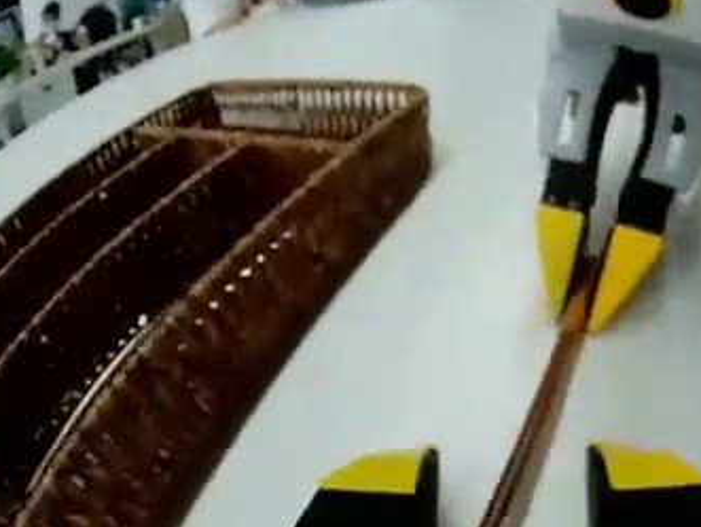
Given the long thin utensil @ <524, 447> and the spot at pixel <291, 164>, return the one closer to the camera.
The long thin utensil @ <524, 447>.
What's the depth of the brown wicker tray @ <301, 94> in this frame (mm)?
350mm.
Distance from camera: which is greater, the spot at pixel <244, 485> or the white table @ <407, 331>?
The white table @ <407, 331>.
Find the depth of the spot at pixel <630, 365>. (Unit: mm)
153mm.
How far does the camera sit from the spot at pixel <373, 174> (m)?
0.244m.
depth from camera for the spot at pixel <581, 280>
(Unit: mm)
182mm.
